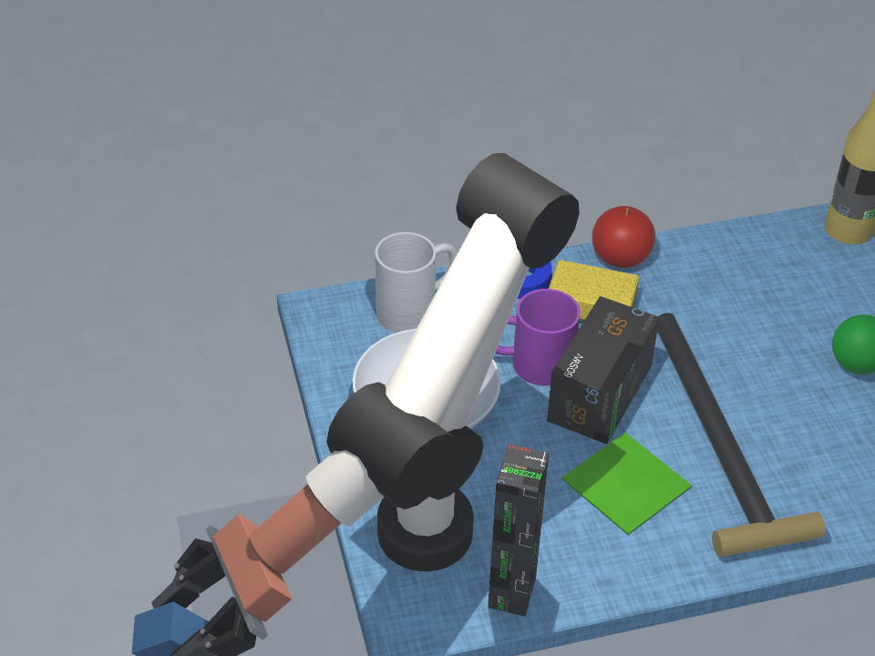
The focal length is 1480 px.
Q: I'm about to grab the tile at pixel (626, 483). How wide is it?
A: ~0.3 ft
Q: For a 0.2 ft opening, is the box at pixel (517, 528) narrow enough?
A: yes
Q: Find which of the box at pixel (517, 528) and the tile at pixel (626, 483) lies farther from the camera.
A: the tile
